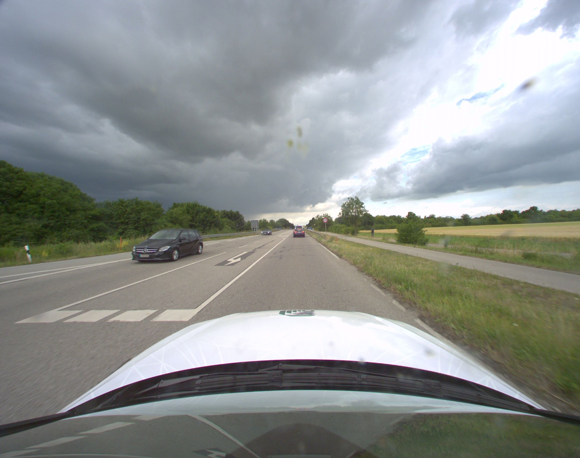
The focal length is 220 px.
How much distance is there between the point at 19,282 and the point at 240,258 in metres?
7.15

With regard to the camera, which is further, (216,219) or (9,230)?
(216,219)

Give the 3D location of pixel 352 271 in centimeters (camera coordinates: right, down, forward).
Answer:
(198, 147, 736)

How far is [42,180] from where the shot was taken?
25.6 m

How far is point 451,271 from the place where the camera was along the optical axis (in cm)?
664

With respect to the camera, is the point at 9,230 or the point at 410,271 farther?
the point at 9,230

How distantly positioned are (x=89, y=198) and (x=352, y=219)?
1518 inches

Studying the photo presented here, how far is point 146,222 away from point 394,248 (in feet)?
93.4

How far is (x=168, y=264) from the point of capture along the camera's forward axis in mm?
9502

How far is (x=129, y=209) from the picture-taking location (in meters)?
26.8

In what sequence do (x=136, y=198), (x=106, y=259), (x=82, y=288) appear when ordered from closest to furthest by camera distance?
(x=82, y=288)
(x=106, y=259)
(x=136, y=198)

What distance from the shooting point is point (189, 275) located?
7073 mm

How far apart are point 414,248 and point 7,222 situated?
108 ft

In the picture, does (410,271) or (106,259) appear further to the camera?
(106,259)

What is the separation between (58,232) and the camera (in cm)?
2107

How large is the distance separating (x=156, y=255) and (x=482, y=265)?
13.8 meters

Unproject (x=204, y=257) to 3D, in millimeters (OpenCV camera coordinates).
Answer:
(-4685, 1549, 11328)

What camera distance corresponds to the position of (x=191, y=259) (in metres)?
10.8

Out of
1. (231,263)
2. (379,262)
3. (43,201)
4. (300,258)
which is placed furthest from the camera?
(43,201)

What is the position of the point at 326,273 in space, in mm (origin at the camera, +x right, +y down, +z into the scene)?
(1056, 1492, 7152)

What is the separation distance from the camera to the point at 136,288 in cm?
555

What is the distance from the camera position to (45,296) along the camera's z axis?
16.5ft

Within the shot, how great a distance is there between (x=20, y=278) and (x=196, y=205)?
122 feet
